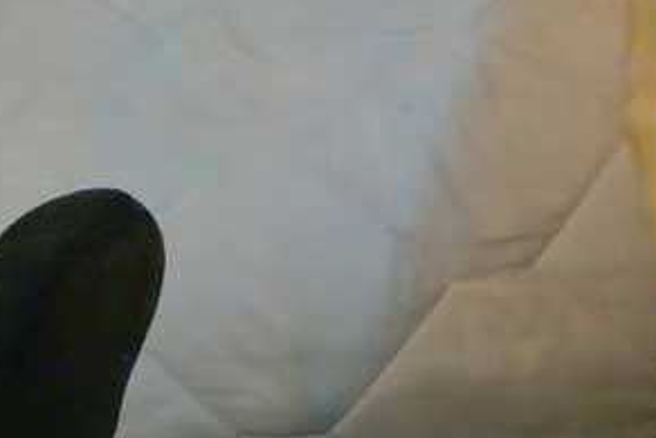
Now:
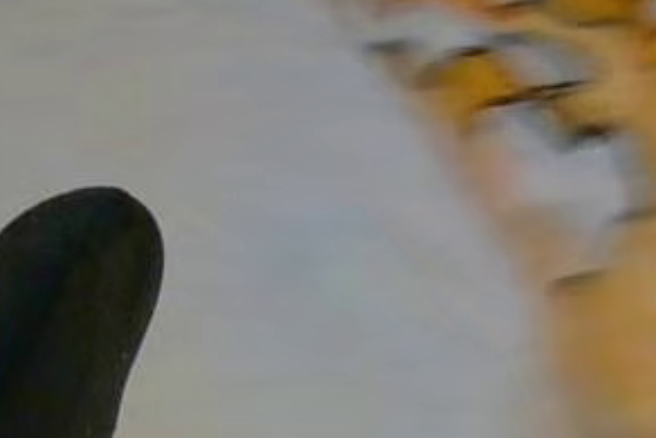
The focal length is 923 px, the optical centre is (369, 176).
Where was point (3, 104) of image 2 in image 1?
out of view
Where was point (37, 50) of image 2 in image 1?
out of view
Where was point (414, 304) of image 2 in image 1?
[234, 80]
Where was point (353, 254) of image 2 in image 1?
[199, 41]
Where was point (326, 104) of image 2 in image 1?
out of view
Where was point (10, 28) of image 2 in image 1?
out of view
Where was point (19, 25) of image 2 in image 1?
out of view
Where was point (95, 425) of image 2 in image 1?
on the gripper
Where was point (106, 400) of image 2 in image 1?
on the gripper
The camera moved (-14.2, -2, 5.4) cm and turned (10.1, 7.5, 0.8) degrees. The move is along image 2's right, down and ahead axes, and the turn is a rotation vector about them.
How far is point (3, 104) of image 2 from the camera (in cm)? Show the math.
In image 1: out of view, so can't triangulate
Depth ≈ 52.9 cm
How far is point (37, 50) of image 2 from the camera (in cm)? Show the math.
In image 1: out of view, so can't triangulate
Depth ≈ 57.5 cm
